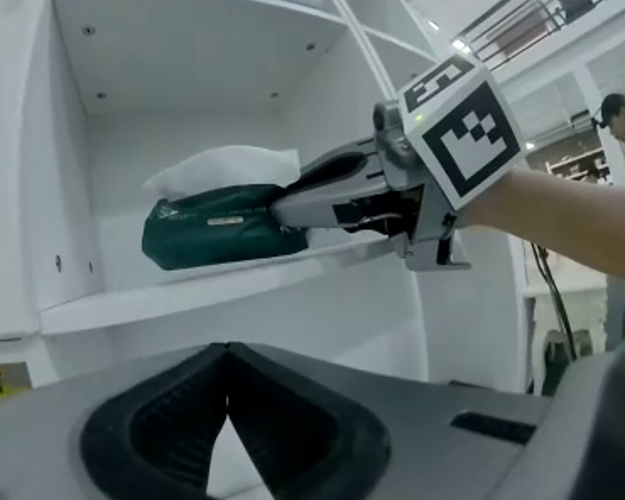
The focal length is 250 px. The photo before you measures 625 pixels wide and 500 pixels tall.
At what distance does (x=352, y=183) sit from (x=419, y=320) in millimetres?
612

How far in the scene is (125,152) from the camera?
1.042ft

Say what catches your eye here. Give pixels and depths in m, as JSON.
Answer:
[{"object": "pack", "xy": [220, 227], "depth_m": 0.212}]

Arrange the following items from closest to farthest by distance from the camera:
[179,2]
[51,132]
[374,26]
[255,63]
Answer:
[51,132], [179,2], [255,63], [374,26]

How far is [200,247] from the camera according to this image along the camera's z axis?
21.0cm

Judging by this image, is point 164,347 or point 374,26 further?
point 374,26

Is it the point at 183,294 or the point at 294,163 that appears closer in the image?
the point at 183,294

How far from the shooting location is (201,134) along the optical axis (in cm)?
39.8

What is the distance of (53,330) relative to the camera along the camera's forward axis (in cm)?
10.1

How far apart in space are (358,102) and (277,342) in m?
0.413

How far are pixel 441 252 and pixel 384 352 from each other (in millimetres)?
436

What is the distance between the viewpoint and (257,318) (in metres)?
0.436

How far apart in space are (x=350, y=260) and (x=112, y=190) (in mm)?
358

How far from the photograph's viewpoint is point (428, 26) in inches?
20.03

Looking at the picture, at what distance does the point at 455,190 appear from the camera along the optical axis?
0.171 metres

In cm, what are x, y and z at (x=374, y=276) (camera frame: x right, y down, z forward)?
(14.1, 6.0, 60.8)

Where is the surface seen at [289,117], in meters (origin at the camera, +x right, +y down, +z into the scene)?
(-0.034, -0.266, 0.478)

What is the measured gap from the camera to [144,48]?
8.39 inches
